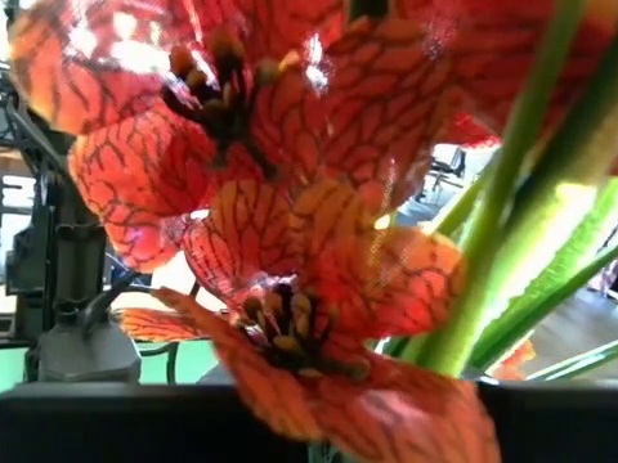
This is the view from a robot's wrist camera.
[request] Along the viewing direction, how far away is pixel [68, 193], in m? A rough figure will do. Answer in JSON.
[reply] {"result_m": 0.30}
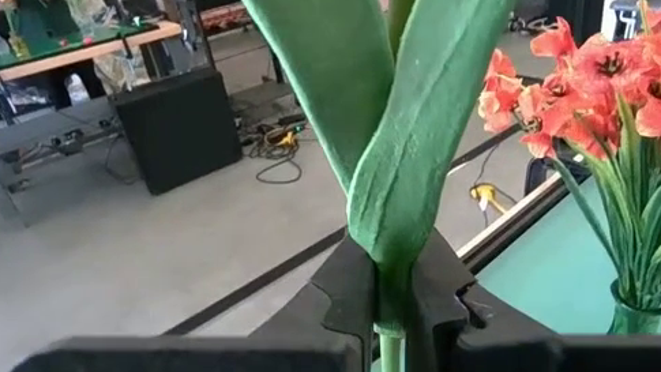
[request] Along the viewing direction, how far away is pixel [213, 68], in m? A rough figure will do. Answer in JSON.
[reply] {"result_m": 2.53}
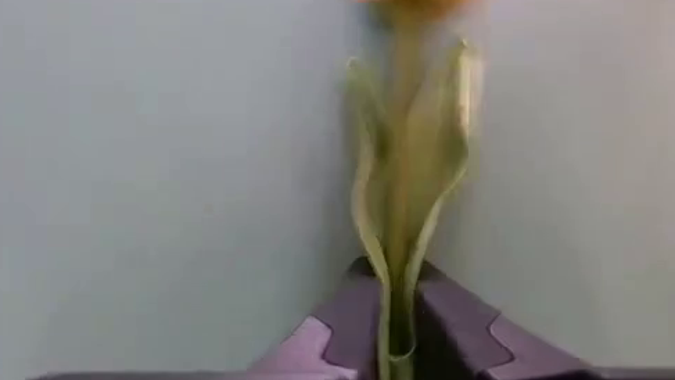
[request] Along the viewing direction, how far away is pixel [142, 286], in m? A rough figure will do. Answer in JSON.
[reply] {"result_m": 0.11}
